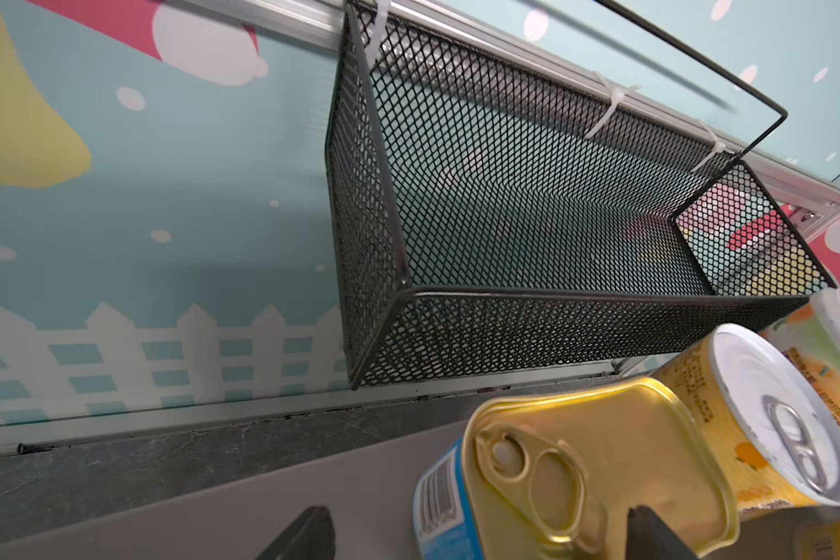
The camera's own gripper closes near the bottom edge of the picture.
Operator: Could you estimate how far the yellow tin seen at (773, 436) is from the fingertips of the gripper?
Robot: 0.13m
